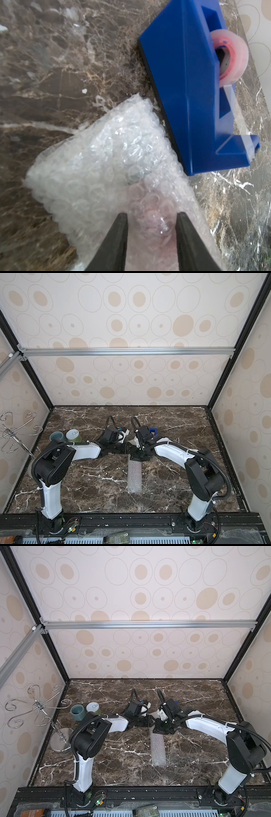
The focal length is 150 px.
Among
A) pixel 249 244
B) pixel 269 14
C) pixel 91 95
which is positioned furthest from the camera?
pixel 269 14

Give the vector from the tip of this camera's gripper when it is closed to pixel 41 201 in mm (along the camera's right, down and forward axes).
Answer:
(-66, -13, 3)

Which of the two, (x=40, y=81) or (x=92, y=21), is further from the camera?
(x=92, y=21)

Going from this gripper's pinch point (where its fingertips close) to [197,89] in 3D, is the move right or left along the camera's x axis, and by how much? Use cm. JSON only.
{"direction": "right", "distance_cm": 4.5}

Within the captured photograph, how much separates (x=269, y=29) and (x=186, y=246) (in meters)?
0.614

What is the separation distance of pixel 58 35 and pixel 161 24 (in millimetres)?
84

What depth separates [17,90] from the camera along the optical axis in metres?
0.101

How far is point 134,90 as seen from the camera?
151 millimetres

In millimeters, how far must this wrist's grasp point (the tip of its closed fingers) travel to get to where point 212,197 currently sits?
139

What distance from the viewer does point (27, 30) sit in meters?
0.109

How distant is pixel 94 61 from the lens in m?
0.132

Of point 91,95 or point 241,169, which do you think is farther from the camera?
point 241,169

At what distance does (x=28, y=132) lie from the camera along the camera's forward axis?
0.329 feet

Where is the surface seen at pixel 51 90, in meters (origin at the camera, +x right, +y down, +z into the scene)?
(-0.057, -0.029, 0.111)

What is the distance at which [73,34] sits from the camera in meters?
0.126

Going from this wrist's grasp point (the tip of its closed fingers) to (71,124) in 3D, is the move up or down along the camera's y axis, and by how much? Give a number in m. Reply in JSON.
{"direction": "up", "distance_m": 0.058}

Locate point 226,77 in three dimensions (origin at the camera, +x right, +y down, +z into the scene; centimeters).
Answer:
(7.8, -4.7, 12.2)

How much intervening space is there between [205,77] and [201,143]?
5.7 cm

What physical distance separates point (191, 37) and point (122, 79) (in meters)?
0.068

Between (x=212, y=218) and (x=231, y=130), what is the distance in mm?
111

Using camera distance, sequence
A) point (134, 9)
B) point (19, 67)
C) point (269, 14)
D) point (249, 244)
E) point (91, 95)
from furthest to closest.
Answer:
point (269, 14), point (249, 244), point (134, 9), point (91, 95), point (19, 67)

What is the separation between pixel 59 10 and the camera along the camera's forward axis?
4.84 inches

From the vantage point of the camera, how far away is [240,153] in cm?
12.2

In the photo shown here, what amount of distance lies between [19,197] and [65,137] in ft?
0.130

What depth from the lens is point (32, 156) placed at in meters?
0.099

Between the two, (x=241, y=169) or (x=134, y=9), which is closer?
(x=134, y=9)

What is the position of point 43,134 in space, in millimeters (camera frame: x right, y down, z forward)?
(-58, 0, 104)
